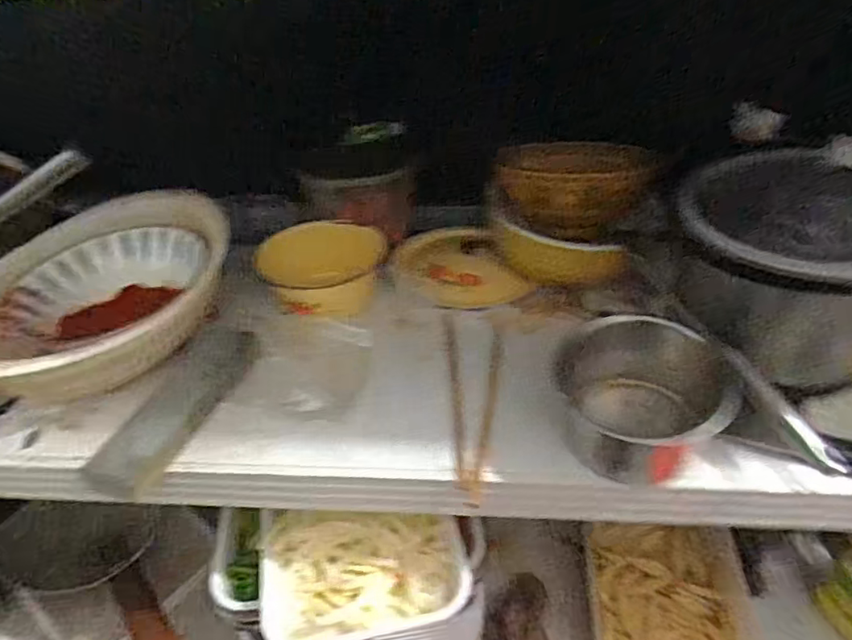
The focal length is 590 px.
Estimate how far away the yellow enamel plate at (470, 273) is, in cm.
70.4
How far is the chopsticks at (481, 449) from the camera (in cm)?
56.9
